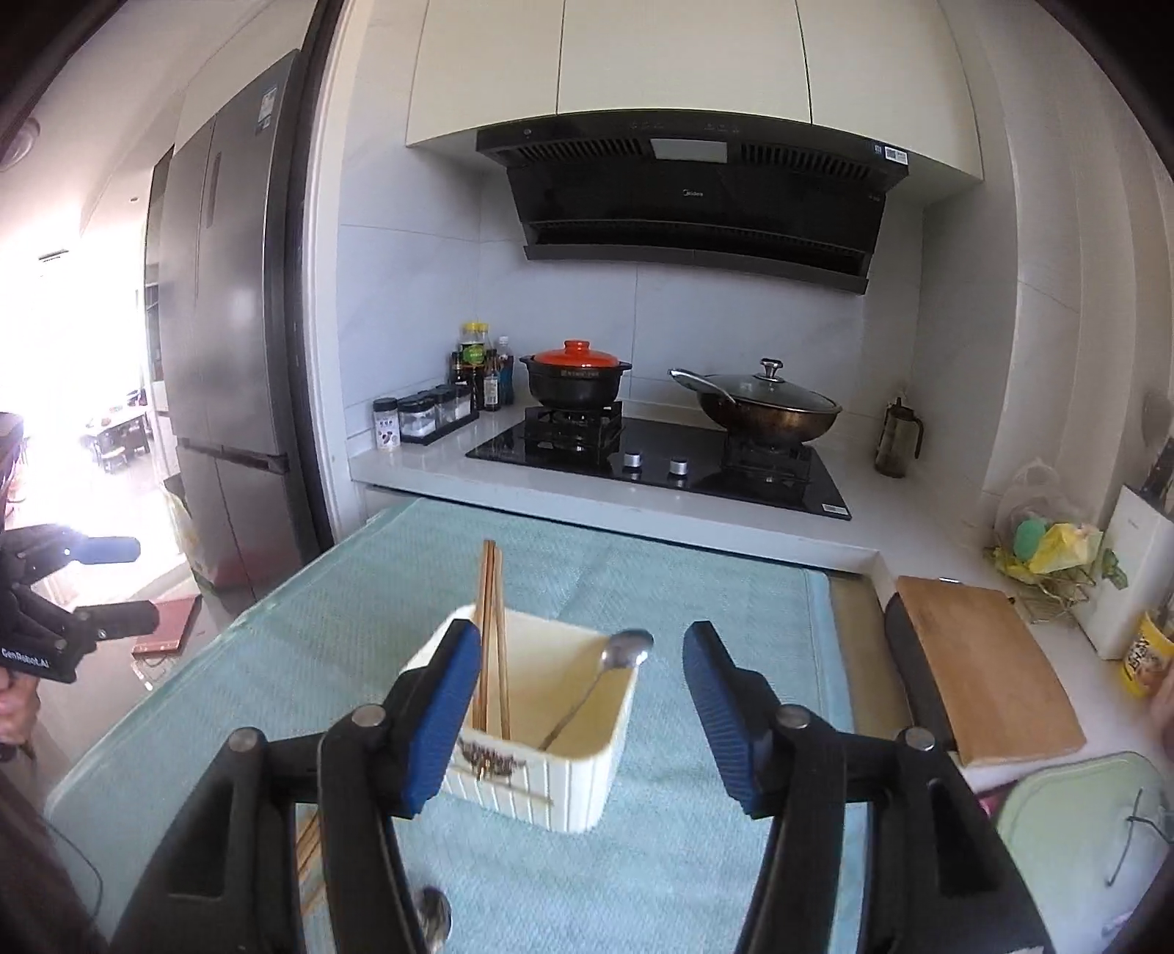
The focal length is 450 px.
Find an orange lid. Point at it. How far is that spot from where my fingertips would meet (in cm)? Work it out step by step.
Where the fingertips would meet: pixel (583, 632), depth ≈ 12.9 cm
Orange lid: pixel (577, 352), depth ≈ 93.1 cm
Ahead = object depth - fingertip depth = 93.1 - 12.9 = 80.2 cm
Right of the fingertips ≈ -0.8 cm
Down from the fingertips ≈ -37.0 cm
Distance = sqrt(ahead^2 + right^2 + down^2) = sqrt(80.2^2 + (-0.8)^2 + (-37.0)^2) = 88.3 cm
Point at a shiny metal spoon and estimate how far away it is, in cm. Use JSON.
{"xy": [625, 647], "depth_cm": 33.3}
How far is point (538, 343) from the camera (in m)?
1.234
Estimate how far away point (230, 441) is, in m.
0.946
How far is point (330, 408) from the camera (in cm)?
79.0
